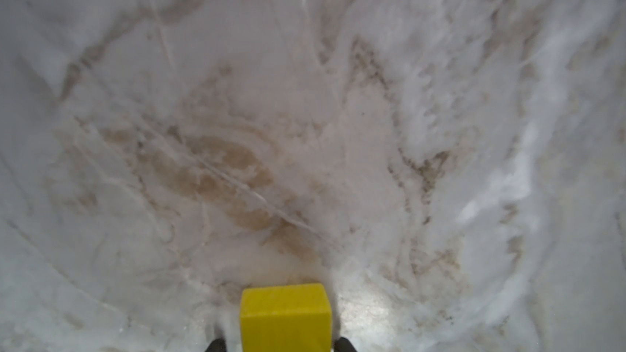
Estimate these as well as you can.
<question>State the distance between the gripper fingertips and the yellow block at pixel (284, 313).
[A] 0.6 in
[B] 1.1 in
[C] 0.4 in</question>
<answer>[B]</answer>
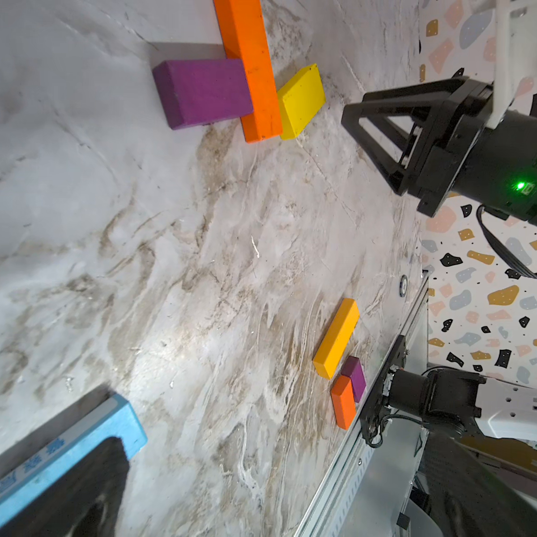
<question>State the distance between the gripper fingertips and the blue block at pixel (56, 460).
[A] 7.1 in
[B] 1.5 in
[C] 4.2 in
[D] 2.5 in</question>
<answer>[C]</answer>
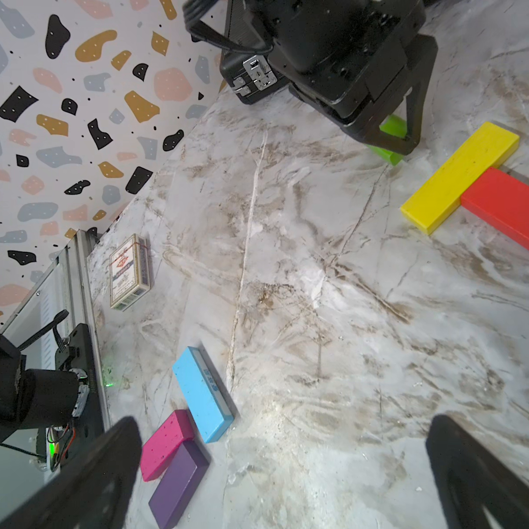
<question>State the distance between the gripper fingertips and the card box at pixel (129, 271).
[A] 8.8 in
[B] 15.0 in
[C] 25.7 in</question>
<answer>[B]</answer>
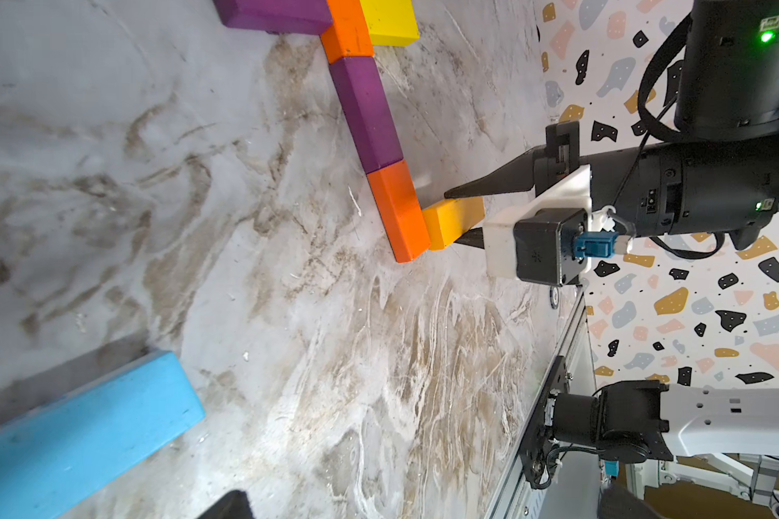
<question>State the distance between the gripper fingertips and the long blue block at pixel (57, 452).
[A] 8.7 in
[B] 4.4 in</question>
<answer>[B]</answer>
